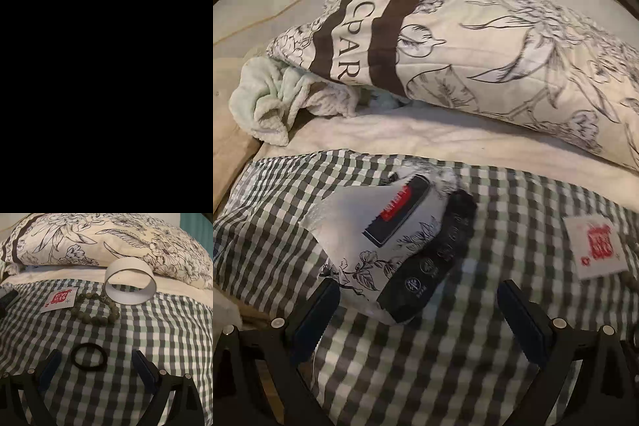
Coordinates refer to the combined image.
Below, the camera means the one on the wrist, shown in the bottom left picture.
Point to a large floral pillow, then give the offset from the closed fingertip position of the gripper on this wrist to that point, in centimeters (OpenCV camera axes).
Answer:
[105, 239], offset (1.3, -22.4, 5.1)

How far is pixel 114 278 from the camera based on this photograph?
22.4 centimetres

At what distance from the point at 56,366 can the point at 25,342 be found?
72 millimetres

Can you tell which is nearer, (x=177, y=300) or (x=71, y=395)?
(x=71, y=395)

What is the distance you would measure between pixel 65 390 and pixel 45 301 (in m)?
0.155

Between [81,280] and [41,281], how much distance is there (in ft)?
0.350

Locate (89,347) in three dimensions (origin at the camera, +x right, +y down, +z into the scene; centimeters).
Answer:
(-2.0, 3.3, 11.5)

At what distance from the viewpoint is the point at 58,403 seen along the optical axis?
68mm

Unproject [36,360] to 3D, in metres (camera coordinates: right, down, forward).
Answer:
(-0.086, 0.051, 0.096)

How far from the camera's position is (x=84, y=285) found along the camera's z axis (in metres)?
0.194

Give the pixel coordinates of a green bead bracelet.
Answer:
(95, 311)

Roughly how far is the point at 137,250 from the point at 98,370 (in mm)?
250

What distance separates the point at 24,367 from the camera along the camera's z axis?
0.086 metres

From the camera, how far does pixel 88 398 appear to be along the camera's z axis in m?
0.077

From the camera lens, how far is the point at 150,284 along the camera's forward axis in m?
0.148

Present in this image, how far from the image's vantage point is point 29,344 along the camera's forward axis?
0.356ft

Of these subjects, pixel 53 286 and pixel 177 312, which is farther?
pixel 53 286

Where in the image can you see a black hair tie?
(89, 359)

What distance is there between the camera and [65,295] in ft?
0.523

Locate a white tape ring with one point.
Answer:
[130, 285]

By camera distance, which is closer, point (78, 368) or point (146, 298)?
point (78, 368)
